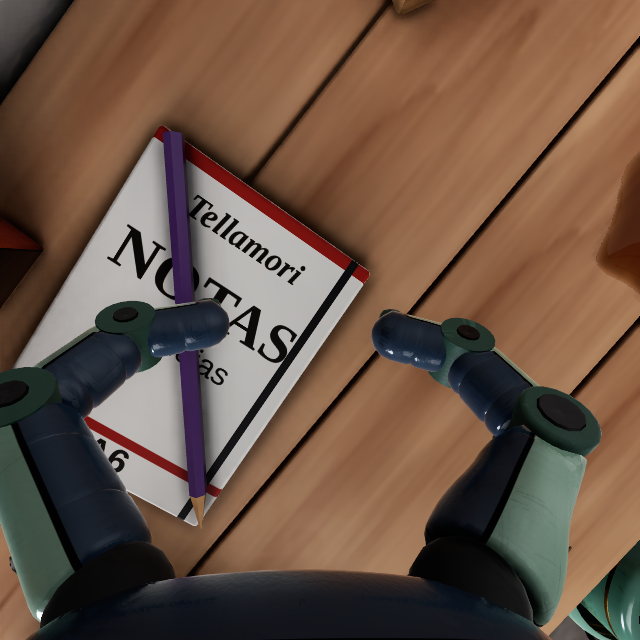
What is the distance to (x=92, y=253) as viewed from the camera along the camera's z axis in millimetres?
146

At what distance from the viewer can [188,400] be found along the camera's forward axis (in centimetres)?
15.1

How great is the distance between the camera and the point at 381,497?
187 millimetres

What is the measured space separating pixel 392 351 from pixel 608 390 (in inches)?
7.00

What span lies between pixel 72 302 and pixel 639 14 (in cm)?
27.9

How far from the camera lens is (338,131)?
0.16 meters

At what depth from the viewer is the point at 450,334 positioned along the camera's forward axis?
0.245 ft

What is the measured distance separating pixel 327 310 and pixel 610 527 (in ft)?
0.67

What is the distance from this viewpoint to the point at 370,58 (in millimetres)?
155

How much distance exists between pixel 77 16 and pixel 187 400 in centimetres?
16.2

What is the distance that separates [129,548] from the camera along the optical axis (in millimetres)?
39

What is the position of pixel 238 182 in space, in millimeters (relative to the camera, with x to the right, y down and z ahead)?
(-33, -56, 147)

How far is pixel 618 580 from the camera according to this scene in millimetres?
465

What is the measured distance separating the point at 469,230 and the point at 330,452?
0.420 feet

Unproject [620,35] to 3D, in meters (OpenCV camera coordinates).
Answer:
(0.136, -0.129, 0.161)

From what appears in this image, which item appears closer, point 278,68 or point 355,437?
point 278,68

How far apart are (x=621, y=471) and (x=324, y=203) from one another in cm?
21.5

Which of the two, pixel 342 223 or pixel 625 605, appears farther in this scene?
pixel 625 605

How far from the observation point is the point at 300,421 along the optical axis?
0.581ft

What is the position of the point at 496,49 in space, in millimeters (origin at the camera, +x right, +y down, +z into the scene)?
(78, -120, 158)
